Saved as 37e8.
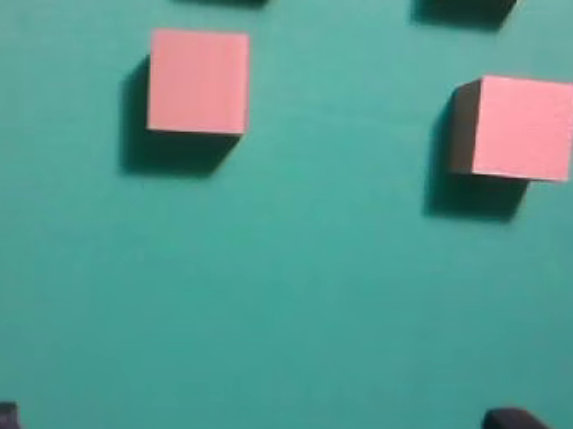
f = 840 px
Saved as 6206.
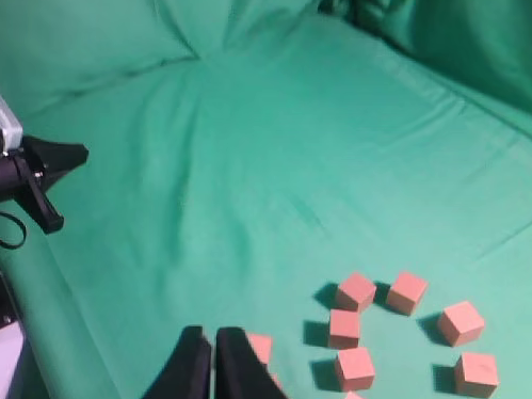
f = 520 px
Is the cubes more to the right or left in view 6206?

right

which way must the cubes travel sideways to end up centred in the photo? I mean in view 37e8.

right

